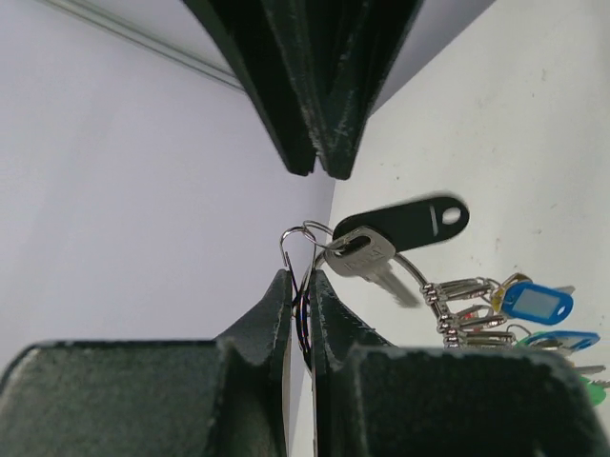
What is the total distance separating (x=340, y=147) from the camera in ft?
0.49

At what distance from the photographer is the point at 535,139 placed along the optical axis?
0.42 m

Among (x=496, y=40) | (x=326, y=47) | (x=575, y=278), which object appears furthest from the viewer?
(x=496, y=40)

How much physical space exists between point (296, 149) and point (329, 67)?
46mm

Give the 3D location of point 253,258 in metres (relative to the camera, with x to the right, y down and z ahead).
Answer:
(-0.114, 0.057, 0.817)

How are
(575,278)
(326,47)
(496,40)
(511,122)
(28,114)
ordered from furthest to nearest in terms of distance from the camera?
(28,114) > (496,40) > (511,122) > (575,278) > (326,47)

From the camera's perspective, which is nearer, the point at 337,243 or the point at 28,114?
the point at 337,243

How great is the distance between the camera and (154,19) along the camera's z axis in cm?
77.8

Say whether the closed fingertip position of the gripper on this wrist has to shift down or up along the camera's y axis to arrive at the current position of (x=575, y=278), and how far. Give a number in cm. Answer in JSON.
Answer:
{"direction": "down", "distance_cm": 2.4}

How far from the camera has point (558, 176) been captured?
38.4 centimetres

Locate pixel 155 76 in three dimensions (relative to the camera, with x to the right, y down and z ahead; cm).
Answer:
(-33.4, -34.8, 82.7)

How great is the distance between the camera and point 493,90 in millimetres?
510

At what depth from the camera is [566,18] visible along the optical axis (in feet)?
1.43

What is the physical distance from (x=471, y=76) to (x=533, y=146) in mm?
199

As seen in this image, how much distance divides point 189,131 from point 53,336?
479mm

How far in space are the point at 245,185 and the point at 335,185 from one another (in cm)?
23.0

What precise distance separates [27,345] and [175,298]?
0.804 ft

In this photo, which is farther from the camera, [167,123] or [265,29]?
[167,123]

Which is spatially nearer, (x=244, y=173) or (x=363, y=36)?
(x=363, y=36)

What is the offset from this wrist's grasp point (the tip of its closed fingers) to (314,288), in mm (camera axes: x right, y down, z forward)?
(3, 0, -30)

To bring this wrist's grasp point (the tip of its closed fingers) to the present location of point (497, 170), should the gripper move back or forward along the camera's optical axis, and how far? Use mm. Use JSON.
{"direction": "forward", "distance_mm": 311}

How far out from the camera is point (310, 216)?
2.956 ft

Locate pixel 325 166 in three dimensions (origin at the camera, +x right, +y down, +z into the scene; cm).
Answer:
(0.8, -2.7, 15.2)

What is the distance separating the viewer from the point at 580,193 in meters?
0.36

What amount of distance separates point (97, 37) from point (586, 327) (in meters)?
0.97

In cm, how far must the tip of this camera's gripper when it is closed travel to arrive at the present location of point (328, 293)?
3.5

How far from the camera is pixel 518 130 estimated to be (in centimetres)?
45.0
